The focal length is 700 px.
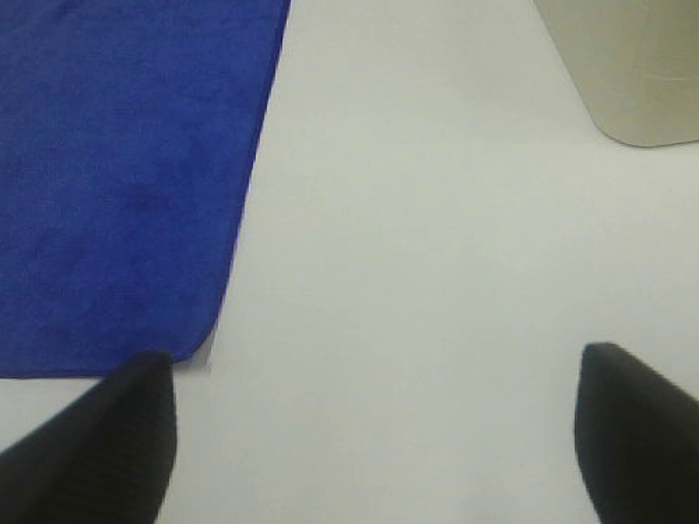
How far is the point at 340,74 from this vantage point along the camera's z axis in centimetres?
37.3

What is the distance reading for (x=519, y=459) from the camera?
26.3cm

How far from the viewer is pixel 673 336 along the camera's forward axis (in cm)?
28.5

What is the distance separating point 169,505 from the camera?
0.854 ft

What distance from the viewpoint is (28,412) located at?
0.923 feet

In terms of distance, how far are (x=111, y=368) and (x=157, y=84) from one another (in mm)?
158

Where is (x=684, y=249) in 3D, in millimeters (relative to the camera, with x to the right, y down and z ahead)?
(148, -6, 307)

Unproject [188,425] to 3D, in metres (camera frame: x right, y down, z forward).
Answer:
(-0.062, 0.062, 0.276)

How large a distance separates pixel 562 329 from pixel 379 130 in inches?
5.28

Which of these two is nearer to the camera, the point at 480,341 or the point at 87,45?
the point at 480,341

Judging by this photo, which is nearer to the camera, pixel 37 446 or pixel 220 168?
pixel 37 446

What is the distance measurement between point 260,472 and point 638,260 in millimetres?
182

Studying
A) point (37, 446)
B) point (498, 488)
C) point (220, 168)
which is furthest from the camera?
point (220, 168)

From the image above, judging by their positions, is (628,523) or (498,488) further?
(498,488)

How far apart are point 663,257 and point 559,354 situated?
0.07m

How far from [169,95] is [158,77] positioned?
0.59 inches

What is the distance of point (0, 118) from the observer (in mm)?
358

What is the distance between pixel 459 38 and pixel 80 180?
21.4 cm

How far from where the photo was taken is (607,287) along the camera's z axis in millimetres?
299

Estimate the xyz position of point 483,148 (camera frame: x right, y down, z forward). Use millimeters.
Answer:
(66, -56, 342)

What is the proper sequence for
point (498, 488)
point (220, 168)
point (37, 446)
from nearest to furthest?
1. point (37, 446)
2. point (498, 488)
3. point (220, 168)

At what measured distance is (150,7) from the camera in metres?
0.40

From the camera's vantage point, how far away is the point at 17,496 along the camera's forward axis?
0.256 feet
